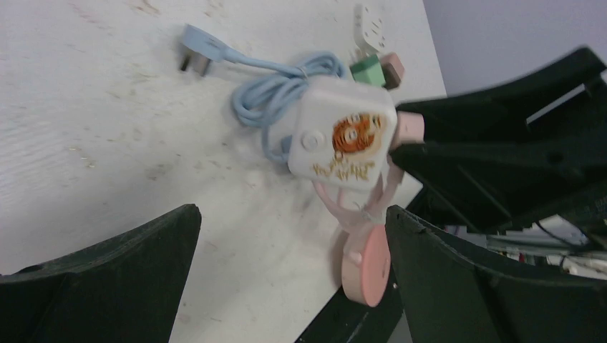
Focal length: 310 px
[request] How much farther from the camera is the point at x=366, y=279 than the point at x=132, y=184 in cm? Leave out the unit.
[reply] 13.8
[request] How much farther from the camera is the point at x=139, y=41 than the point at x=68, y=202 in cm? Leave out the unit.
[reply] 3.9
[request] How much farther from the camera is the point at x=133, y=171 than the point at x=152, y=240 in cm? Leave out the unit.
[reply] 12.9
